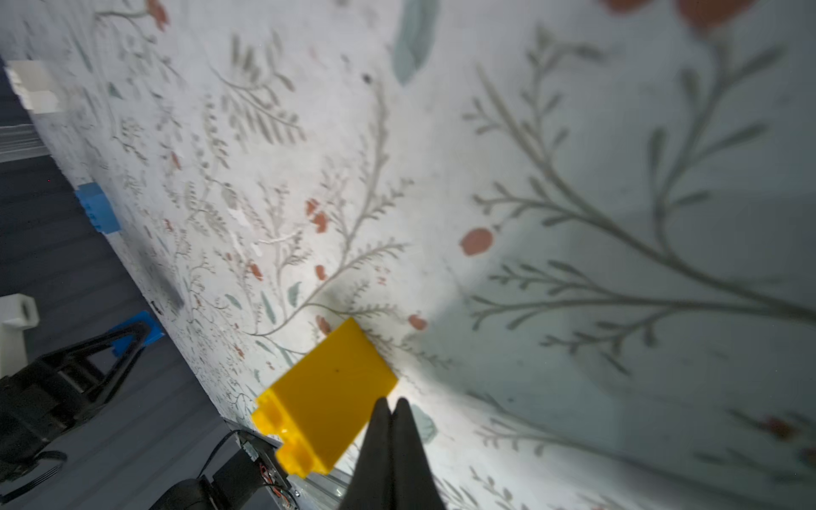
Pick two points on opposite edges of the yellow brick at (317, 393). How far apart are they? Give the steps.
True span ≈ 3.1 cm
Edges: (293, 366), (356, 437)
Span in pixels = √((356 - 293)² + (437 - 366)²) = 95 px
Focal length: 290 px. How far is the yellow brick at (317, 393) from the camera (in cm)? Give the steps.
Depth = focal length × true span / span in pixels = 290 × 3.1 / 95 = 9.5 cm
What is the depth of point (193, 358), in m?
0.532
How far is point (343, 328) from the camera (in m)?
0.113
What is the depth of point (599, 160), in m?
0.047
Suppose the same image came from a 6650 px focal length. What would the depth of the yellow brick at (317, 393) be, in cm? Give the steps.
Depth = focal length × true span / span in pixels = 6650 × 3.1 / 95 = 217.0 cm
